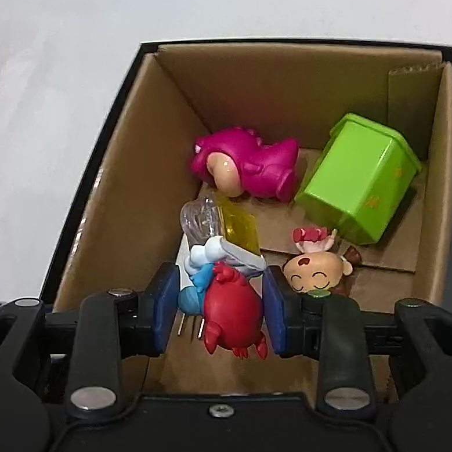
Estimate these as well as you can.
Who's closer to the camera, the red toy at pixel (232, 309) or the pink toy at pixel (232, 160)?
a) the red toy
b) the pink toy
a
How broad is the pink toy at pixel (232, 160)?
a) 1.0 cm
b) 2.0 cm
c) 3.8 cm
c
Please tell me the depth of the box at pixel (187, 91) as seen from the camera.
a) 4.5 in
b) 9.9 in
b
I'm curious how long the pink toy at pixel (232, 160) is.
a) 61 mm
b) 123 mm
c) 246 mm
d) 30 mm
a
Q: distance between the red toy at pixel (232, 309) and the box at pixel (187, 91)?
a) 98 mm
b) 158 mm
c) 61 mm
b
